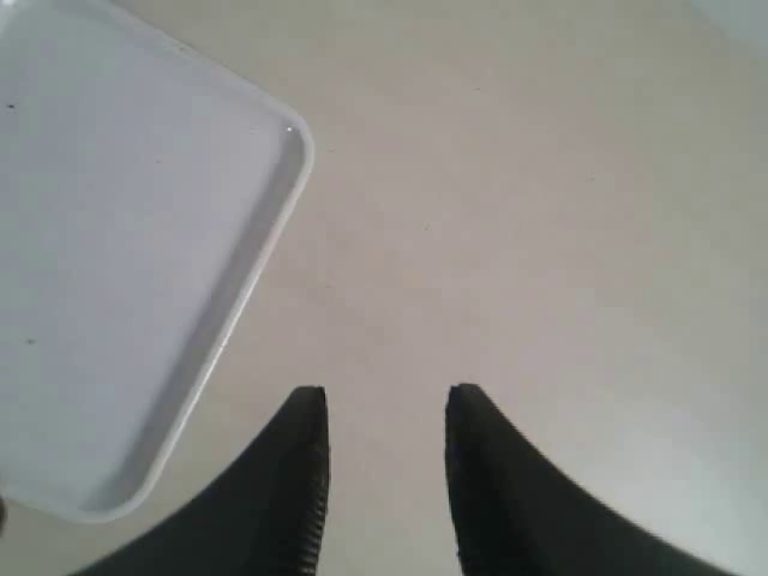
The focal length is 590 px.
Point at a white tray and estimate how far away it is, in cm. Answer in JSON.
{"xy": [153, 171], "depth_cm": 34.1}
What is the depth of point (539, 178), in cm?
42.1
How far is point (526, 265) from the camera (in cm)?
41.6
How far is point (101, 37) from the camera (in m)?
0.334
